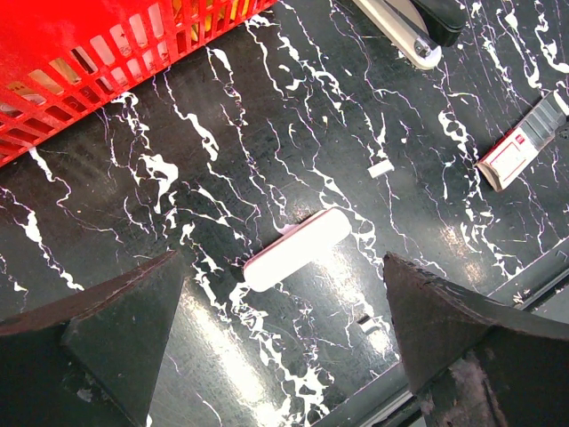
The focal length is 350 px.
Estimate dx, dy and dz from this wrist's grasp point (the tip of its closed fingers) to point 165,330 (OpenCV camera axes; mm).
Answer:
(-43, 24, -19)

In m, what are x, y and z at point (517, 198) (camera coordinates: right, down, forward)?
(0.268, -0.021, 0.396)

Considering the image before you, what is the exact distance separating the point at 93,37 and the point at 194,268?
0.665ft

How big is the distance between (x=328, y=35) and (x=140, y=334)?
0.37 metres

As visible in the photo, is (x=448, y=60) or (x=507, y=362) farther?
(x=448, y=60)

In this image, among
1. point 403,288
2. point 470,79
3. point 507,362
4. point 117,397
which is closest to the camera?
point 507,362

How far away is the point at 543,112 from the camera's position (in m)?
0.41

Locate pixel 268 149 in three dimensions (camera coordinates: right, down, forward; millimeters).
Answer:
(-18, -69, 353)

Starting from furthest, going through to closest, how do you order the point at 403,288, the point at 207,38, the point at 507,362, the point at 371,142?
1. the point at 371,142
2. the point at 207,38
3. the point at 403,288
4. the point at 507,362

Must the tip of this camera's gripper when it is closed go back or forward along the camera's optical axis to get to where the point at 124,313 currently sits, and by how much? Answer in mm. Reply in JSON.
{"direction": "back", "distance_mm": 53}

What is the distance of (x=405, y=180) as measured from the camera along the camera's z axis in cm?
37.5

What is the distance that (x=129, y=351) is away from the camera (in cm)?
10.0

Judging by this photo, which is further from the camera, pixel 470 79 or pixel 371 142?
pixel 470 79

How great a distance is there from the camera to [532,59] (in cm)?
41.3

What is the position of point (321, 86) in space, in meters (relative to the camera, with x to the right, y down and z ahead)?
(0.038, -0.138, 0.367)

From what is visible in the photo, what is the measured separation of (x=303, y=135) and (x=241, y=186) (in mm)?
84

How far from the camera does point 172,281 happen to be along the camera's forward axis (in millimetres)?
136

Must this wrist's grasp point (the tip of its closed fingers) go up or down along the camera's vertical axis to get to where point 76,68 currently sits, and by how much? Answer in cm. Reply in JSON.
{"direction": "up", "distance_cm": 12.5}

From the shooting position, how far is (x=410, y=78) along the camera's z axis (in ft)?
1.26

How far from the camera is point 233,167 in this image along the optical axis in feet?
1.14

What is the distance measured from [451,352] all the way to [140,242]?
0.30 metres

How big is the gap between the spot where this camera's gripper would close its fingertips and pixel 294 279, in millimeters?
204

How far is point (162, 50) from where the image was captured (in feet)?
0.99

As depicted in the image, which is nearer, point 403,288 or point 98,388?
point 98,388

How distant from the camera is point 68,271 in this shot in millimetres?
315

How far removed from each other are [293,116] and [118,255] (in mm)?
220

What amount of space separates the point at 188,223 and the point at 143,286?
232 millimetres
